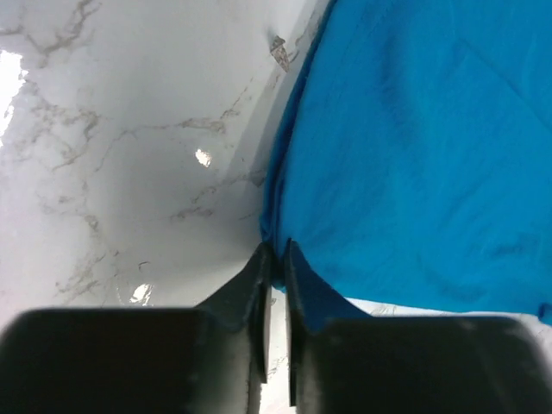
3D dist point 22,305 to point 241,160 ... 4 inches
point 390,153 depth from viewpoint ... 6 inches
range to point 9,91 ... 4 inches
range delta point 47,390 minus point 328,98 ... -4 inches
